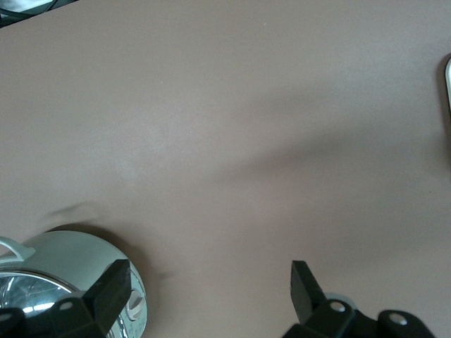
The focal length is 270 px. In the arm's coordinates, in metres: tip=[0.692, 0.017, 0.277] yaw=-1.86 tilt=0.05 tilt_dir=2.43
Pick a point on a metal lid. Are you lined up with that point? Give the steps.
Metal lid: at (64, 282)
Where the gripper would land: (225, 187)
Gap right in the picture: about -0.195 m
Gap up in the picture: about -0.091 m
Picture right, in the arm's axes = (cos(yaw), sin(yaw)) = (cos(-1.86), sin(-1.86)) = (-0.285, -0.958)
Picture up, in the arm's axes = (-sin(yaw), cos(yaw)) = (0.958, -0.285)
Move = gap right * picture right + gap up * picture up = -0.195 * (-0.285, -0.958) + (-0.091) * (0.958, -0.285) = (-0.032, 0.213) m
Goal = tip + move = (0.692, 0.017) + (-0.032, 0.213) = (0.660, 0.230) m
Distance to move = sqrt((-0.032)^2 + 0.213^2) = 0.215 m
Lined up (within 0.02 m)? 0.215 >= 0.02, so no
